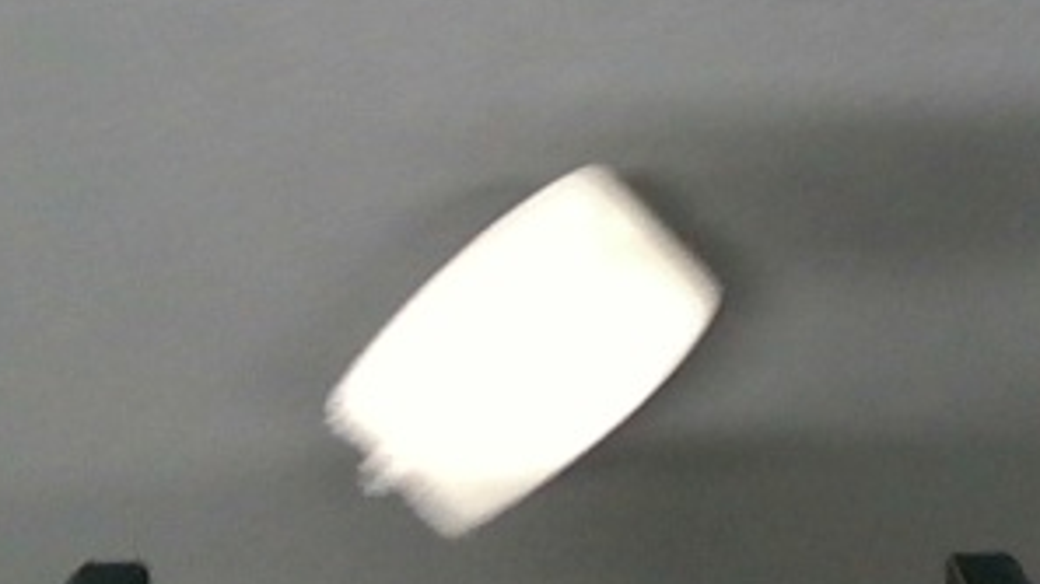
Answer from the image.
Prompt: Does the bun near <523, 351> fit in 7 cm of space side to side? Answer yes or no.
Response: yes

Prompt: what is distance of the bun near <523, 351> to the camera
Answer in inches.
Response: 9.1 in

